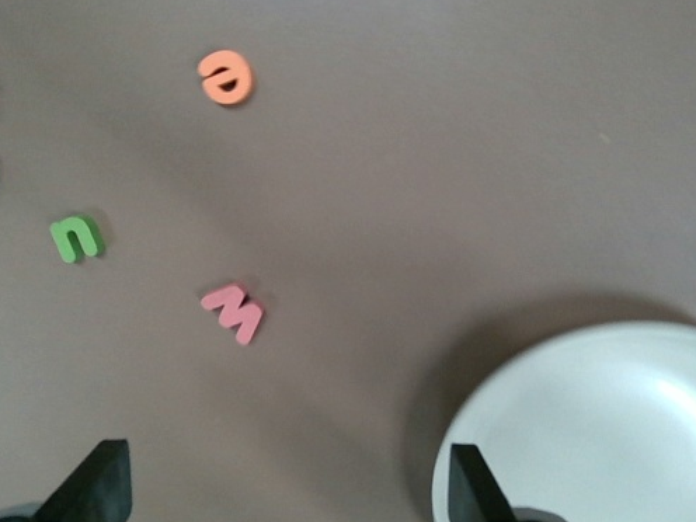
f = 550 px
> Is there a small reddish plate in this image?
no
